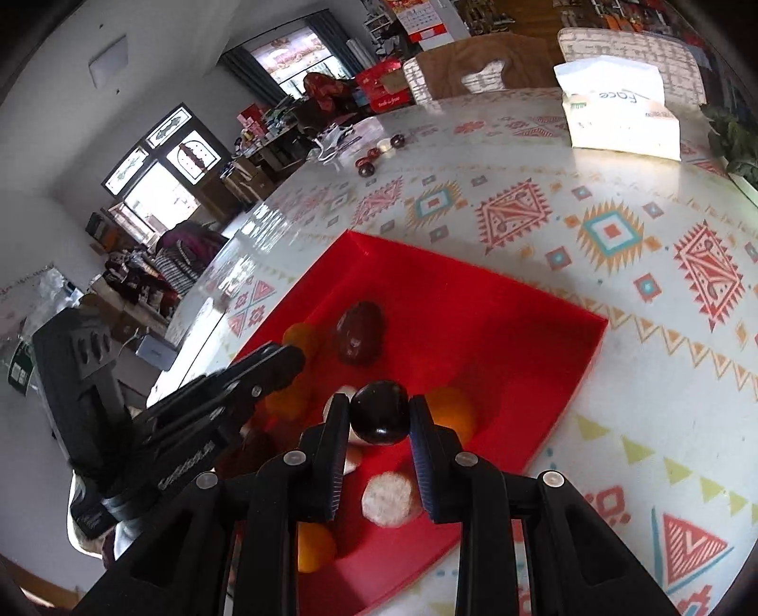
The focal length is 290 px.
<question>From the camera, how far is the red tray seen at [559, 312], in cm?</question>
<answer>12.9 cm</answer>
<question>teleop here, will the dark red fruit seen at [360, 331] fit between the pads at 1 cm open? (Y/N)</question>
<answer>N</answer>
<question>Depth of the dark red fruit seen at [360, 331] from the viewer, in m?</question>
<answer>0.198 m</answer>
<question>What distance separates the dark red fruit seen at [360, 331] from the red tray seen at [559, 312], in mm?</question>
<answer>126 mm</answer>
